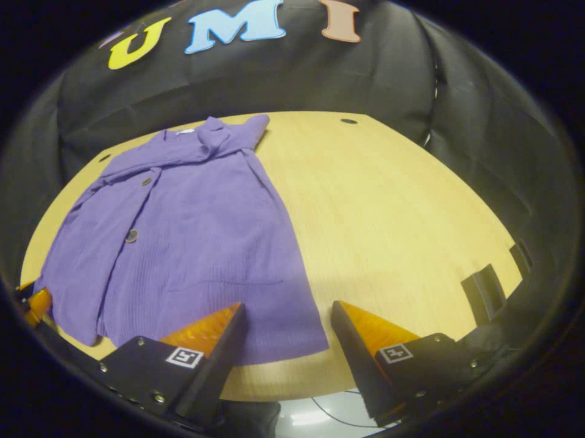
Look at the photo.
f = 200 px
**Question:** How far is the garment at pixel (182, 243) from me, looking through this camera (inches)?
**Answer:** About 7.0 in

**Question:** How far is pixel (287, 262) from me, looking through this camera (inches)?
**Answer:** About 6.7 in

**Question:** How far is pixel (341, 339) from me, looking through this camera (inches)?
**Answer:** About 4.2 in

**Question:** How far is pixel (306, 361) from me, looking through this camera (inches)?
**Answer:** About 4.2 in

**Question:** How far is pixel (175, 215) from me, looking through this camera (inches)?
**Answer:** About 8.0 in

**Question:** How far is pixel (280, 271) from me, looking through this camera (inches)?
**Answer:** About 6.5 in

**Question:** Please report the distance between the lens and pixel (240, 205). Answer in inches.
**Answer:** About 8.6 in

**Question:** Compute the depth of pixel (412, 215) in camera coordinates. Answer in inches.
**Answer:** About 8.7 in

